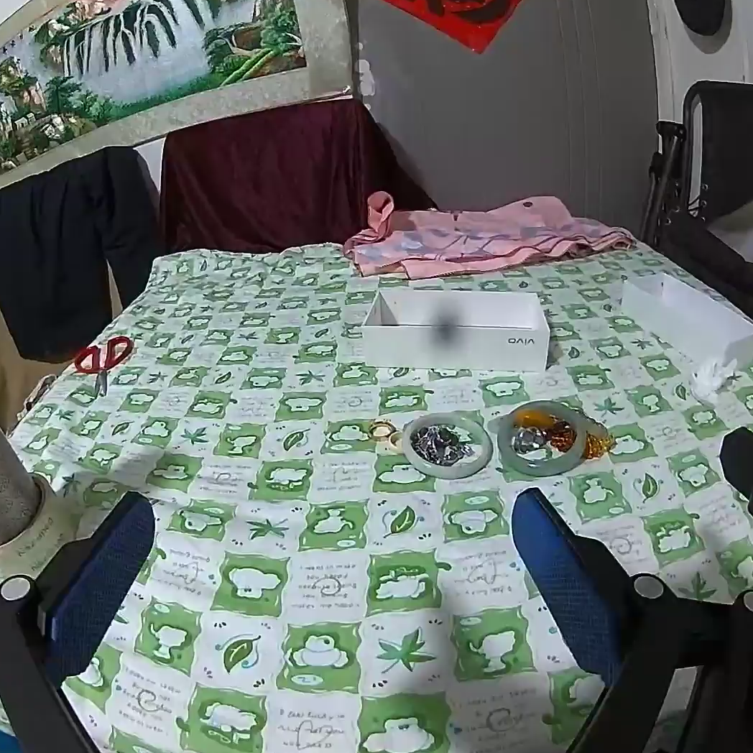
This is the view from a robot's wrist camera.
What's the physical length of the white box seen at x=483, y=330 (millimeters)? Format: JSON
Answer: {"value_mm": 185}
how far is it the white box seen at x=483, y=330 to the pink garment seen at x=414, y=249
(in millimeters) Format: JSON
Answer: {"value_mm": 363}
What depth would a depth sensor at the camera report for the white box seen at x=483, y=330 (millimeters)? Format: JSON
Answer: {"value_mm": 399}
